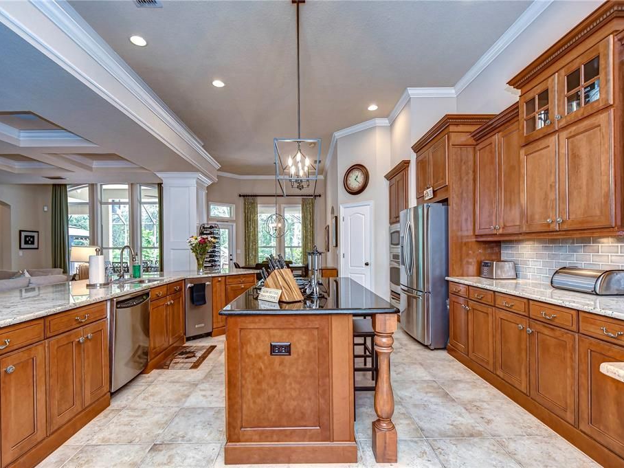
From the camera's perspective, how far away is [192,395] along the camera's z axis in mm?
2707

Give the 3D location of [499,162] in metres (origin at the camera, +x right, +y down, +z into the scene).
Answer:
(1.82, -0.70, 3.11)

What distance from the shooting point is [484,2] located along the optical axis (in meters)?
2.81

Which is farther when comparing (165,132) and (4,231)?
(4,231)

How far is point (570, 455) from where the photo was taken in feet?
6.21

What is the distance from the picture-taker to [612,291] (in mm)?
2087

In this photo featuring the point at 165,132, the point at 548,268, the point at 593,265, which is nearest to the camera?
the point at 593,265

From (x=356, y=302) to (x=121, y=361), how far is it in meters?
2.13

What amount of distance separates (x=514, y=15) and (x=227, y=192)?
25.9 feet

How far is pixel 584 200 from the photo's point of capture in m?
2.11

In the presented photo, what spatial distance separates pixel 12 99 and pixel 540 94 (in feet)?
15.0

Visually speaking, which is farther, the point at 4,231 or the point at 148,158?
the point at 4,231

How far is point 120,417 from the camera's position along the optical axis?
2356 mm

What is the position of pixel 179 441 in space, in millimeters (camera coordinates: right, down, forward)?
(-869, 1360, 2054)

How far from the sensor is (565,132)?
2.23m

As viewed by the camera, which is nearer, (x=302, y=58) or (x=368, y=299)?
(x=368, y=299)

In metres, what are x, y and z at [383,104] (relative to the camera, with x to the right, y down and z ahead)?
(1.10, -2.00, 4.90)

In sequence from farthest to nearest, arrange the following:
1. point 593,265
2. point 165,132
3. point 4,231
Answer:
point 4,231 > point 165,132 > point 593,265

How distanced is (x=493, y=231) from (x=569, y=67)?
59.0 inches

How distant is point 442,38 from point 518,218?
201 centimetres

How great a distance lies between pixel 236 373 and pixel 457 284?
8.22ft

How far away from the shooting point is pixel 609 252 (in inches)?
89.7

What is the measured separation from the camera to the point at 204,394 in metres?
2.72
